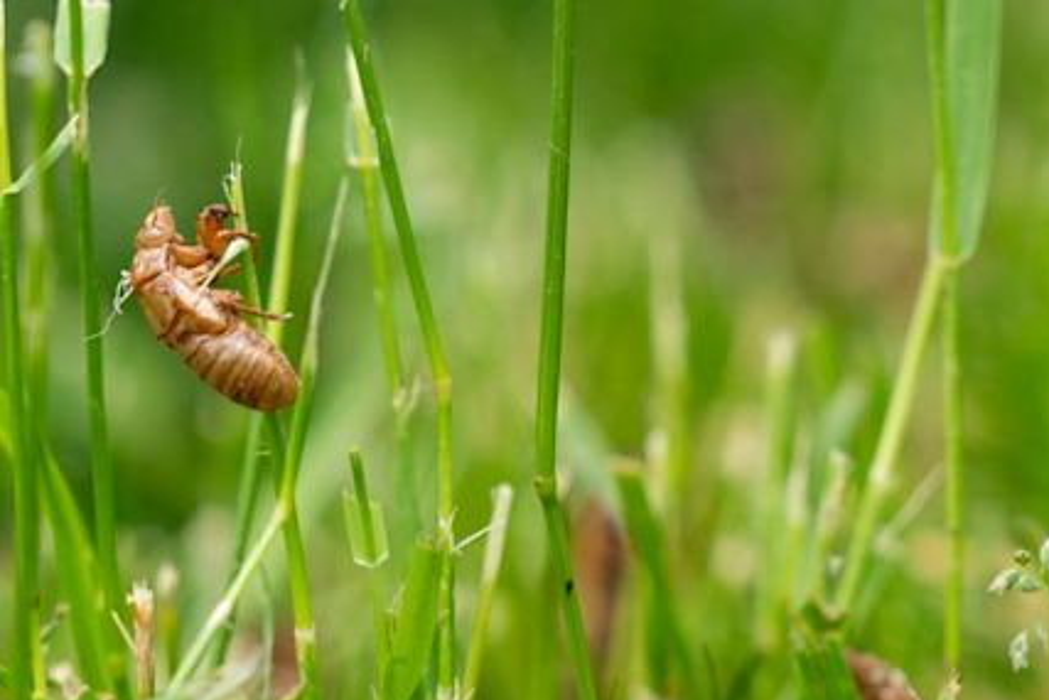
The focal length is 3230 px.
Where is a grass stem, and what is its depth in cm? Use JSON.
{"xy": [893, 433], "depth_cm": 36.8}
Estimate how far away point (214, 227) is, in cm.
32.9
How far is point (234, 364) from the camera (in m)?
0.31
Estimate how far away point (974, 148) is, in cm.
35.6
